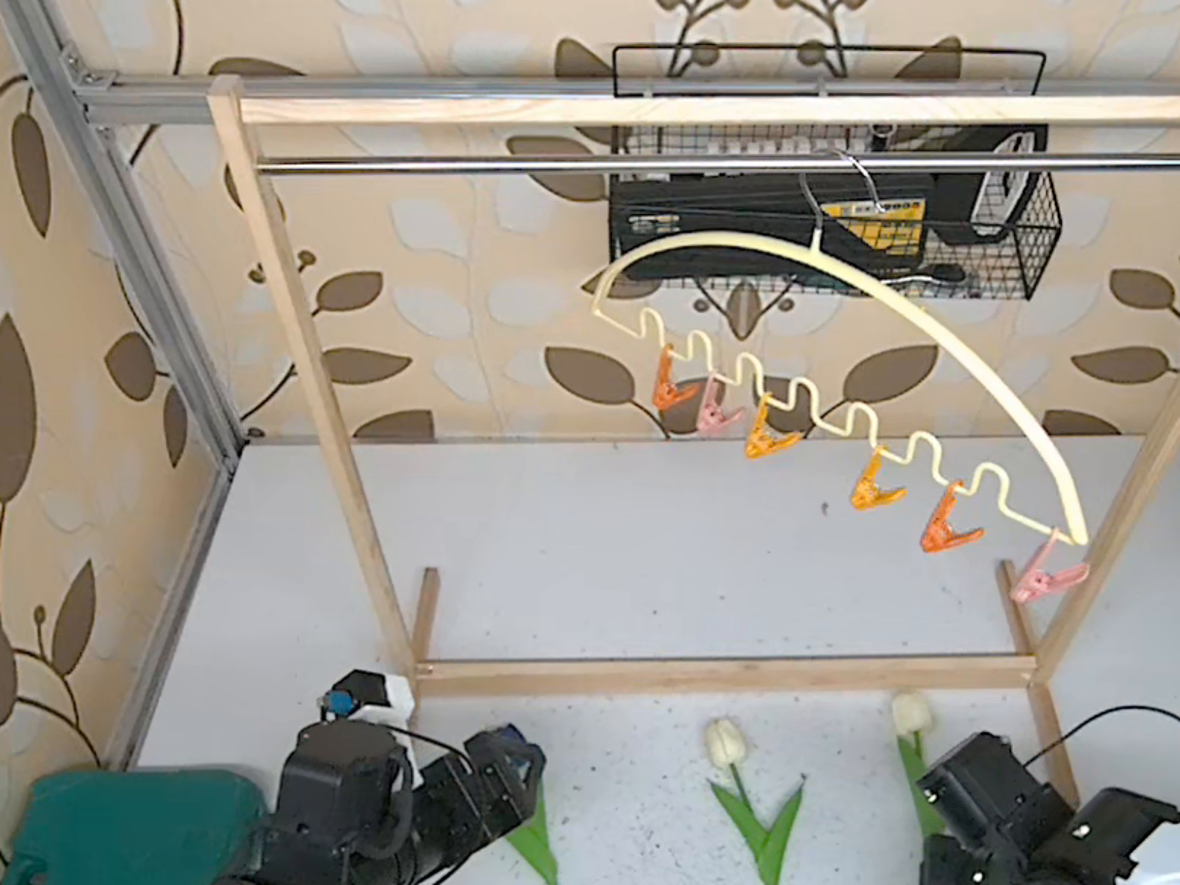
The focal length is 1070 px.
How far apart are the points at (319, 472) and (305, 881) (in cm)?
29.5
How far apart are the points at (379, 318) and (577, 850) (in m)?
0.591
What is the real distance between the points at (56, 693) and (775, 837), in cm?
65.2
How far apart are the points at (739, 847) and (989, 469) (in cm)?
43.2
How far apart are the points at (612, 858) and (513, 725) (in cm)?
15.5
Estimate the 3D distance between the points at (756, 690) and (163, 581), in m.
0.651
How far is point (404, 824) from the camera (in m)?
0.630
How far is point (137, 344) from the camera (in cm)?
109.4
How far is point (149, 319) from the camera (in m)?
1.106
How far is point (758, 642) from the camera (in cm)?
106.5
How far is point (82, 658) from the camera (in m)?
0.995
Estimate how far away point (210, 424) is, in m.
1.212
